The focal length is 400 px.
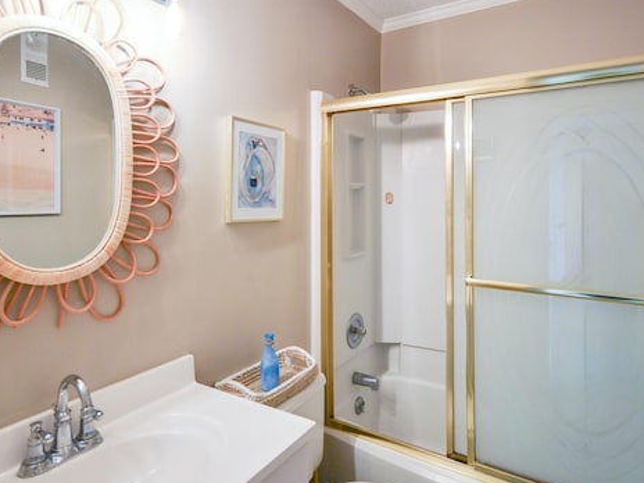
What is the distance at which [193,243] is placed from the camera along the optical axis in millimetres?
1343

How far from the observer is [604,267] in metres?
1.36

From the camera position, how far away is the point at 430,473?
63.2 inches

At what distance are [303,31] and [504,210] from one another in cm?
118

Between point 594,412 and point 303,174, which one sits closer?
point 594,412

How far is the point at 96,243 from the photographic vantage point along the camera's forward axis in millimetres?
1075

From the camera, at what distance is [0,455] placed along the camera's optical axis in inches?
36.4

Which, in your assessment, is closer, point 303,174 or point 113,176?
point 113,176

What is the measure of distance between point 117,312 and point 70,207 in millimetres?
314

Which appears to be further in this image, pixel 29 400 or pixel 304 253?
pixel 304 253

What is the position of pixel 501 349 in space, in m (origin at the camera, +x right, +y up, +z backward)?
(0.72, -0.43, -1.57)

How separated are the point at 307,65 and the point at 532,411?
174cm

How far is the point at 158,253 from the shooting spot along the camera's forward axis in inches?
48.8

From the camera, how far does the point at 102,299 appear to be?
1117 mm

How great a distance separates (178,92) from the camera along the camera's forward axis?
1.27m

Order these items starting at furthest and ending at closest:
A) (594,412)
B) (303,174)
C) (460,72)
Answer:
(460,72), (303,174), (594,412)

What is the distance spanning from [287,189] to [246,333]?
63 cm

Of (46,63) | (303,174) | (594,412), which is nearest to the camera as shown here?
(46,63)

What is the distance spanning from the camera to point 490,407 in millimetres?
1600

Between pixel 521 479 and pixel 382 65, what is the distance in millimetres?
2255

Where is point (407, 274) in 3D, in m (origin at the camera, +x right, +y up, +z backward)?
(0.52, -0.19, -2.39)

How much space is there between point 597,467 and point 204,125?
72.2 inches

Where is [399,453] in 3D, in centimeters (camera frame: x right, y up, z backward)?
(33, -90, -171)
